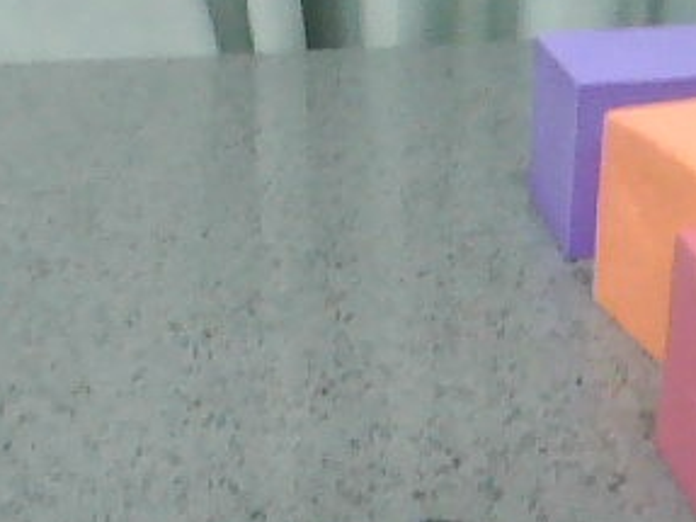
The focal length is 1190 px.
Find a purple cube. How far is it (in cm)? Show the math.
Position in the image: (590, 71)
Edge pixels: (529, 180), (692, 24)
Size in the image = √((692 − 529)² + (180 − 24)²) = 226 px
Physical size ≈ 7.6 cm
Depth = focal length × physical size / size in the image = 1190 × 7.6 / 226 = 40.0 cm
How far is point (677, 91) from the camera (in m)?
0.362
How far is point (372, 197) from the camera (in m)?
0.437
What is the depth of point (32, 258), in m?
0.394
